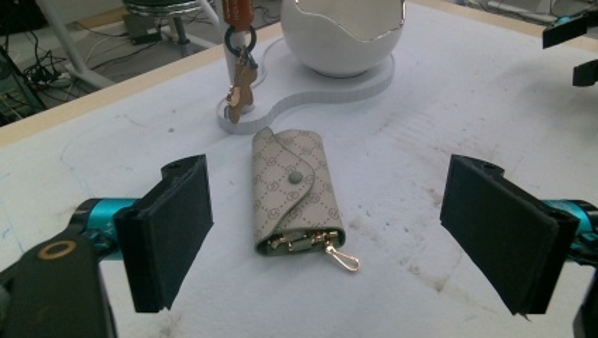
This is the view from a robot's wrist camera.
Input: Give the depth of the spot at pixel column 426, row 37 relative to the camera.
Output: Close to 46.3 cm.
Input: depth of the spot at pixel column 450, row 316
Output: The spot at pixel column 450, row 316 sits about 18.6 cm away.
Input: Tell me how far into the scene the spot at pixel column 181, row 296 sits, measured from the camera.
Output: That's 19.3 cm.
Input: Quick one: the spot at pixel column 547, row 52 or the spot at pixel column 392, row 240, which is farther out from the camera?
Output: I'd go with the spot at pixel column 547, row 52.
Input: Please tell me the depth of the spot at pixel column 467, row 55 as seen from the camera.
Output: Roughly 42.3 cm.
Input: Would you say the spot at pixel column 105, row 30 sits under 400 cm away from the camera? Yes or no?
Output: Yes.
